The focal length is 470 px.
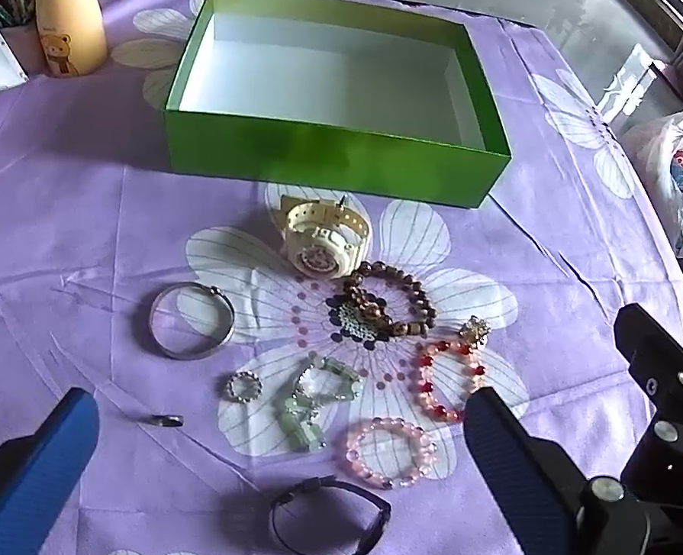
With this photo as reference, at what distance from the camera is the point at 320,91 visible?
44.8 cm

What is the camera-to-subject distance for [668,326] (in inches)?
16.03

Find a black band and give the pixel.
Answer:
[329, 518]

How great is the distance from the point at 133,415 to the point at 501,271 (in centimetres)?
31.1

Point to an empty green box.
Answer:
(333,150)

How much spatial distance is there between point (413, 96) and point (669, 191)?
871mm

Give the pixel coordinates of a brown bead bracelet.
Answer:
(385, 302)

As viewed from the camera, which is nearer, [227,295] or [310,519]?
[310,519]

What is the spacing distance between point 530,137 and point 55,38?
0.518 metres

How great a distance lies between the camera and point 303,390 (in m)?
0.309

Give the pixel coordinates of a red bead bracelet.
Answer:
(450, 378)

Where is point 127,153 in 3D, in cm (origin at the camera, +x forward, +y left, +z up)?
(37.0, 18.4, 10.8)

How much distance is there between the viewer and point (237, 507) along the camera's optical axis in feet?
0.870

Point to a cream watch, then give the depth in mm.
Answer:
[325,237], 322 mm

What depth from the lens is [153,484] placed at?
0.851 feet

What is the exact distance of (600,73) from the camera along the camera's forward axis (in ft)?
4.943

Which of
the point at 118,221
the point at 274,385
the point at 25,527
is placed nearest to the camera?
the point at 25,527

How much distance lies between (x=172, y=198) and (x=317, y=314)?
151mm

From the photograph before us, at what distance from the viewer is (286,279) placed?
34.6 centimetres

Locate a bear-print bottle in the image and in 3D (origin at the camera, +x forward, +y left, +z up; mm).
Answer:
[66,13], at (340, 255, 254)

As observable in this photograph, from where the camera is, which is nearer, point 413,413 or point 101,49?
point 413,413

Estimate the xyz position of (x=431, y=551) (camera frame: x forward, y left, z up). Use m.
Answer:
(0.273, -0.066, -0.183)

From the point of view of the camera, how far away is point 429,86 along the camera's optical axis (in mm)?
485
